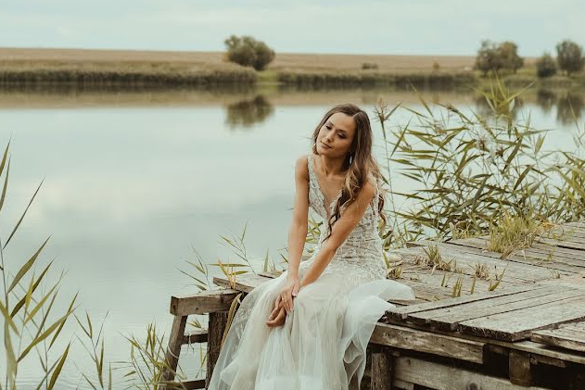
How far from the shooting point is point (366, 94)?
4638 centimetres

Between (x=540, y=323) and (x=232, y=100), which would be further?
(x=232, y=100)

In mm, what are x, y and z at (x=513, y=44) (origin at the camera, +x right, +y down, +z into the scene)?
(16365, -11215, 70061)

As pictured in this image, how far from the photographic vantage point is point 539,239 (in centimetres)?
652

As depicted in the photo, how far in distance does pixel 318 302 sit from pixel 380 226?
2.57 meters

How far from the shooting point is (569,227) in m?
7.16

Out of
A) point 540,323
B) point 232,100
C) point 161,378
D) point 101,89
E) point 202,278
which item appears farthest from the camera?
point 101,89

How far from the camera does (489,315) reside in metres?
3.93

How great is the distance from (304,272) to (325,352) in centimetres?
60

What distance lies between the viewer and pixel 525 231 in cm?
633

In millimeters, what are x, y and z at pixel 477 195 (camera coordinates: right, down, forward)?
(1499, 1, 7594)

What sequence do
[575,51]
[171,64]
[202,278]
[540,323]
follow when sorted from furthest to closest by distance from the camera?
[575,51]
[171,64]
[202,278]
[540,323]

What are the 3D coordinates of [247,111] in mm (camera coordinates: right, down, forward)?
(-1719, -3152, 35096)

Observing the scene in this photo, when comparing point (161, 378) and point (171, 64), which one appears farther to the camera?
point (171, 64)

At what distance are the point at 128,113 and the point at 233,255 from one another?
2372cm

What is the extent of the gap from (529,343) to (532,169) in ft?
14.3

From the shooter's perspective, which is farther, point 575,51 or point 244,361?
point 575,51

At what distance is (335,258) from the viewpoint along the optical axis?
4.45 meters

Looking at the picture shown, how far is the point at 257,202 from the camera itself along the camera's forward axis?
15561mm

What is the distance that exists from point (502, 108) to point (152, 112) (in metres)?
28.6

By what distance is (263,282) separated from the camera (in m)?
4.53

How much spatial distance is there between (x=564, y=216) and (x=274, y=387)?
519 cm

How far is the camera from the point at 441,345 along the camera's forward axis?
3738 millimetres
